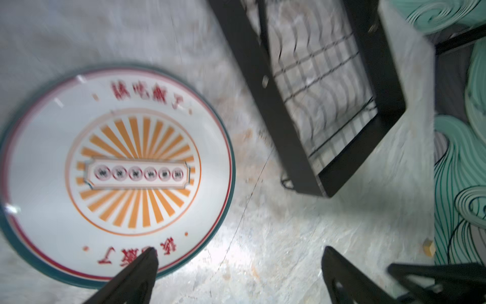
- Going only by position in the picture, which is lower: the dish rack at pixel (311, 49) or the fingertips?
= the fingertips
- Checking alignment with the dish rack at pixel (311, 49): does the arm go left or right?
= right
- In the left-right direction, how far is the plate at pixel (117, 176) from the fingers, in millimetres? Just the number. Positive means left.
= 125
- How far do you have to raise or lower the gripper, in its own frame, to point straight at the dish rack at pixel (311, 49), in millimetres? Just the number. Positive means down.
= -110
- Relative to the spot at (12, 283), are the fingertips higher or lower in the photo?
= higher
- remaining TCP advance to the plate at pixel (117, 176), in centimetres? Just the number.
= 8.9
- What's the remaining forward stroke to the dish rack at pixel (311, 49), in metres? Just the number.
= 0.266
